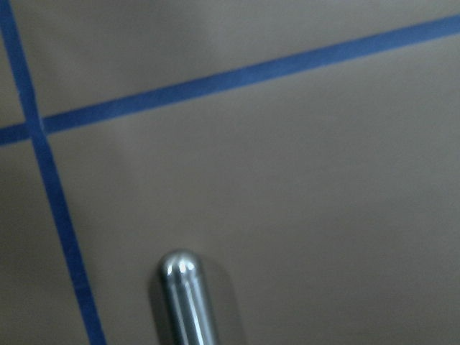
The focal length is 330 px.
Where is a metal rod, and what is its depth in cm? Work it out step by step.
Location: (181, 269)
Edges: (167, 304), (207, 295)
Span in the image = √((207 - 167)² + (304 - 295)²) = 41 px
True span ≈ 2.1 cm
Distance = focal length × true span / span in the image = 330 × 2.1 / 41 = 16.9 cm
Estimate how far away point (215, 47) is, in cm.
17.6
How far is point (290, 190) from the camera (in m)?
0.181
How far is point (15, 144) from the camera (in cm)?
18.5
